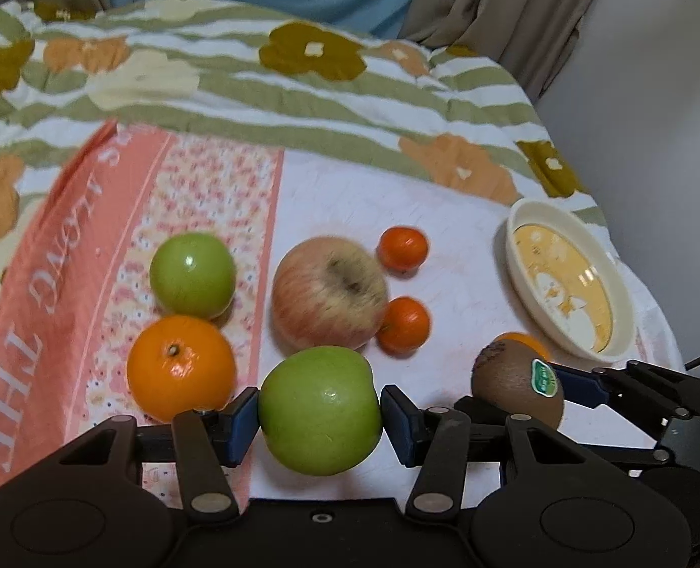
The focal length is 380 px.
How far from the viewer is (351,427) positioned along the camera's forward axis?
121 millimetres

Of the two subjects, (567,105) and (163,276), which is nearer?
(163,276)

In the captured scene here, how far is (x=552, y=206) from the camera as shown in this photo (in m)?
0.393

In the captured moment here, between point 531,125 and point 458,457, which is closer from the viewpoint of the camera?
point 458,457

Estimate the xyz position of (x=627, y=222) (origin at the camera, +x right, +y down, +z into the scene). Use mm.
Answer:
(864, -208, 925)

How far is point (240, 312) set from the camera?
0.801 ft

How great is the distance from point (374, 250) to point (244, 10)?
0.956 metres

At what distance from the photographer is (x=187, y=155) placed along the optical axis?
1.003ft

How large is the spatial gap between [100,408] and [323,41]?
0.939m

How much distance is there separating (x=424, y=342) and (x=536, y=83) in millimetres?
1462

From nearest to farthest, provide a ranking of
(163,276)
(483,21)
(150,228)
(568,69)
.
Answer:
(163,276)
(150,228)
(483,21)
(568,69)

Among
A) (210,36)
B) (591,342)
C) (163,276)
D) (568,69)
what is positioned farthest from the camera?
(568,69)

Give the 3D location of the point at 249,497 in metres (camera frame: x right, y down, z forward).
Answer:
(-0.056, 0.120, 0.183)

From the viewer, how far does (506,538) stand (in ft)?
0.155

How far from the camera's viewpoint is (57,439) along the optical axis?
0.155m

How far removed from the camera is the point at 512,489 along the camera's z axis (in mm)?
61

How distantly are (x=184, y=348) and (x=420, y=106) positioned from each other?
79.6 centimetres

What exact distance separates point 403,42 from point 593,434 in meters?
1.256

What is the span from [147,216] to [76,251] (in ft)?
0.211

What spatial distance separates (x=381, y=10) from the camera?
1.176 m

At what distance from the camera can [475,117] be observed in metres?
0.837

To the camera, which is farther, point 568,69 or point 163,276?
point 568,69

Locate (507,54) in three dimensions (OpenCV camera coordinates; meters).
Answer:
(0.616, -0.890, 1.159)
